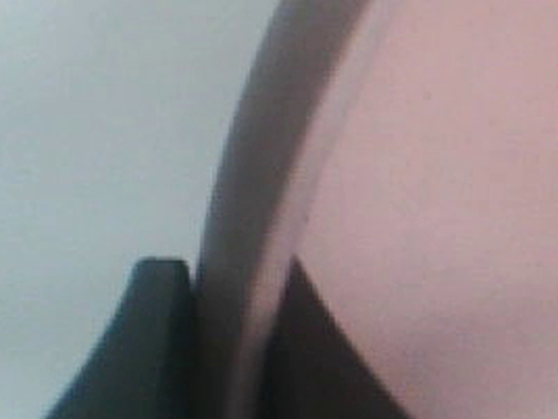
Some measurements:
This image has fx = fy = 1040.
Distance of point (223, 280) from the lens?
4.0in.

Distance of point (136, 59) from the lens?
8.5in.

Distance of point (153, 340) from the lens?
3.8in.

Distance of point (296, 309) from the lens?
4.1in.

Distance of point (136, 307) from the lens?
4.1in.

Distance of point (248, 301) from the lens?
3.8in.

